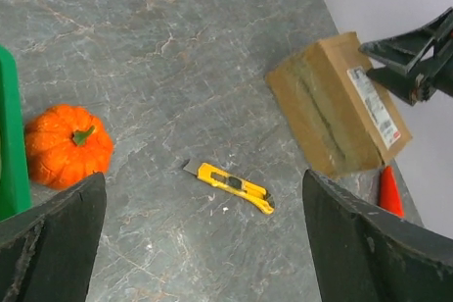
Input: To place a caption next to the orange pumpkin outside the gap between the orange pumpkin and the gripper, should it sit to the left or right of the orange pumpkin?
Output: Left
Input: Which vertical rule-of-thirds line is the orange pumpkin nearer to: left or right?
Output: Left
